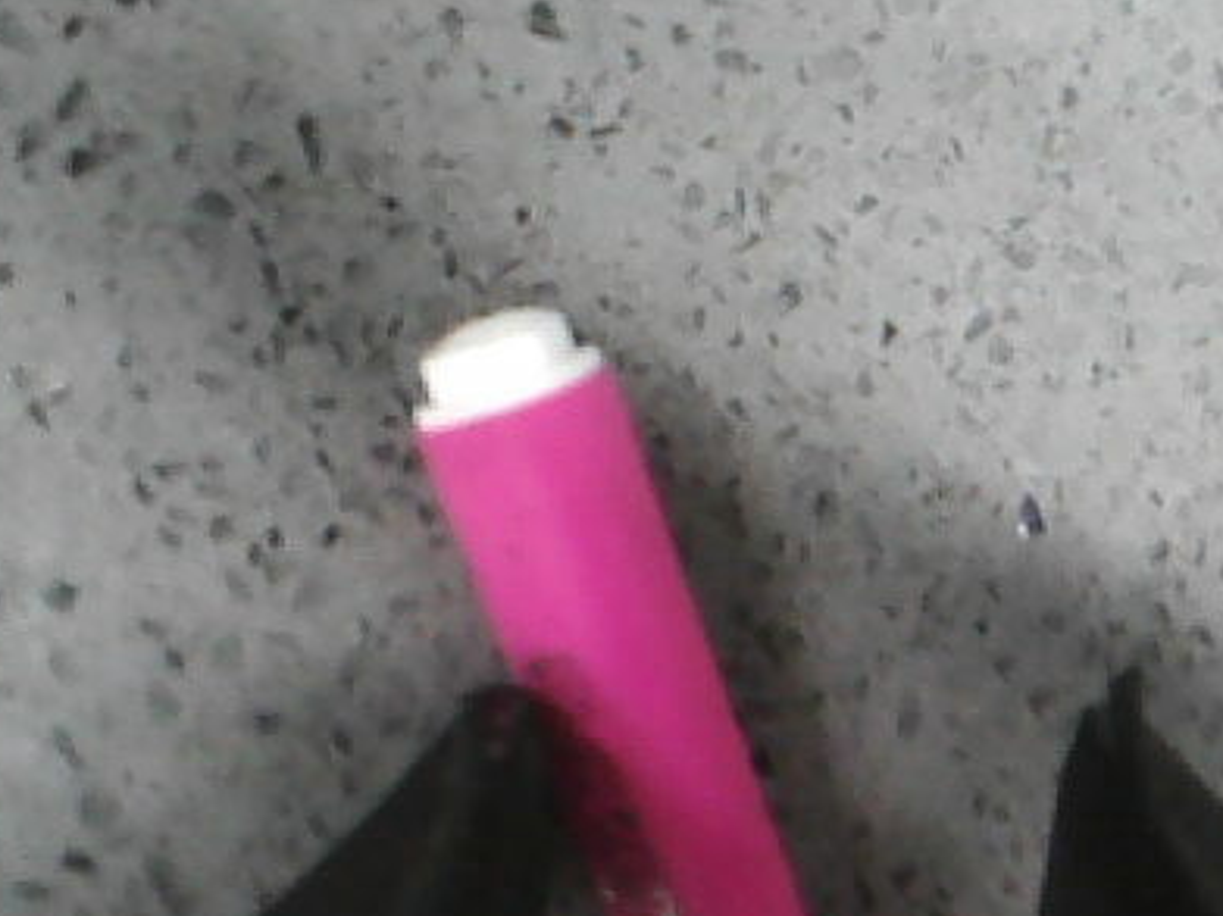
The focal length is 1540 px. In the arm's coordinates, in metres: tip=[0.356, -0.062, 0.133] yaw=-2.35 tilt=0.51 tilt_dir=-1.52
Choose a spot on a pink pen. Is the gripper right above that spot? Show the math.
Pink pen: at (633, 689)
Going straight down, the gripper lands at: (766, 789)
Gap right in the image ≈ -0.012 m
Gap up in the image ≈ 0.008 m
Image right, in the arm's axes = (cos(yaw), sin(yaw)) = (cos(-2.35), sin(-2.35)) = (-0.703, -0.711)
Image up, in the arm's axes = (-sin(yaw), cos(yaw)) = (0.711, -0.703)
Move = gap right × image right + gap up × image up = -0.012 × (-0.703, -0.711) + 0.008 × (0.711, -0.703) = (0.014, 0.003) m
New position = tip + move = (0.356, -0.062) + (0.014, 0.003) = (0.370, -0.059) m
Distance to move = √(0.014² + 0.003²) = 0.014 m
Lined up (within 0.02 m)? 0.014 < 0.02, so yes
